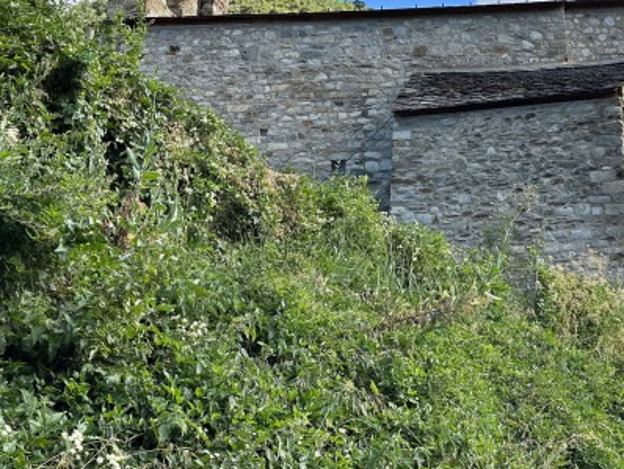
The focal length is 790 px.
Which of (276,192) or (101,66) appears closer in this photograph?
(101,66)

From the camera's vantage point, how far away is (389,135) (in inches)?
560

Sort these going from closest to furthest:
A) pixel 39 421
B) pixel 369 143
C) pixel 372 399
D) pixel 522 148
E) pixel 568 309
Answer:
pixel 39 421 → pixel 372 399 → pixel 568 309 → pixel 522 148 → pixel 369 143

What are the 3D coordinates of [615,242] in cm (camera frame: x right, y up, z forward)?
(428, -11, 1085)

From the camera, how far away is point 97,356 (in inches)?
148

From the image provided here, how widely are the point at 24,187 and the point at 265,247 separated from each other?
2.53 metres

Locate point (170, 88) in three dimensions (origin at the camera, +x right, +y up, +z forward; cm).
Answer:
(-116, 121, 654)

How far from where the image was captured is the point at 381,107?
14.7m

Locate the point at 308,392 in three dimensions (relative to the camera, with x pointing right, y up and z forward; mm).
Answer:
(-14, -841, 4301)

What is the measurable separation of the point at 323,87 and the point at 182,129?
869 centimetres

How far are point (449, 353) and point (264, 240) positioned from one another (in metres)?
1.90

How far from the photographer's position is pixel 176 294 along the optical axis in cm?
427

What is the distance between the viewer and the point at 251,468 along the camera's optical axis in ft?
11.7

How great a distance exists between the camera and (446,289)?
715cm

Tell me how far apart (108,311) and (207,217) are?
247cm

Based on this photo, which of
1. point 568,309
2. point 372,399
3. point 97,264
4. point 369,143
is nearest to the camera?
point 97,264

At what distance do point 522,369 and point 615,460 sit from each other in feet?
3.24

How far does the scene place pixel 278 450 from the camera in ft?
12.1

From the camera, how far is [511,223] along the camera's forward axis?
1081cm

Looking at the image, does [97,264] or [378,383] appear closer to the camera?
[97,264]

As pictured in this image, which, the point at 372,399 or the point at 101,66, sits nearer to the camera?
the point at 372,399

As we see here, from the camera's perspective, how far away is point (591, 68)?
13329mm

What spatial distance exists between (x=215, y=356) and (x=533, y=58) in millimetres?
12291
